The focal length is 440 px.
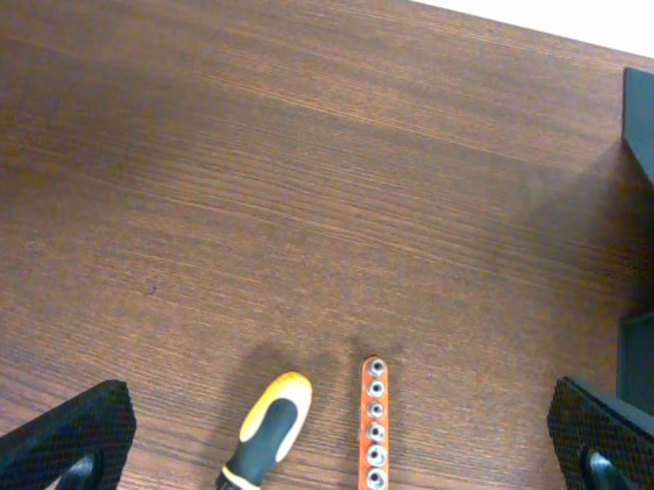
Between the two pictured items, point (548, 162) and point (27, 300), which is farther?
point (548, 162)

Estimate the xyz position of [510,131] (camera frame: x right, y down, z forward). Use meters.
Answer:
(0.154, -0.096, 0.364)

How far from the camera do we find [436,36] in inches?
15.72

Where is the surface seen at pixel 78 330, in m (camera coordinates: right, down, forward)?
(-0.160, 0.055, 0.290)

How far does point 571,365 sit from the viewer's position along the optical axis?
295mm

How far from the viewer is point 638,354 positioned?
28.3 cm

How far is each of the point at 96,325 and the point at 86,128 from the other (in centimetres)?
15.6

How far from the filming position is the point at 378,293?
1.011 feet

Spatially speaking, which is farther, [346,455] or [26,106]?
[26,106]

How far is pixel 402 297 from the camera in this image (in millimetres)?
308

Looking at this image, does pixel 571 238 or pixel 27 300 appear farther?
pixel 571 238

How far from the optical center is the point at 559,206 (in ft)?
1.118

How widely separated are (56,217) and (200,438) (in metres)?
0.185

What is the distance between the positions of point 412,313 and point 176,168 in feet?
0.669

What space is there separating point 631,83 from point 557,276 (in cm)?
21.6

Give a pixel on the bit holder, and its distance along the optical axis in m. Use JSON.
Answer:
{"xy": [375, 421], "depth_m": 0.262}

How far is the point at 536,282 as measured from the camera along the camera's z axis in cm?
31.6

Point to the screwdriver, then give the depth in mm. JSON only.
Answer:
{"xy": [267, 429], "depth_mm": 247}

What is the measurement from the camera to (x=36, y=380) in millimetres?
277
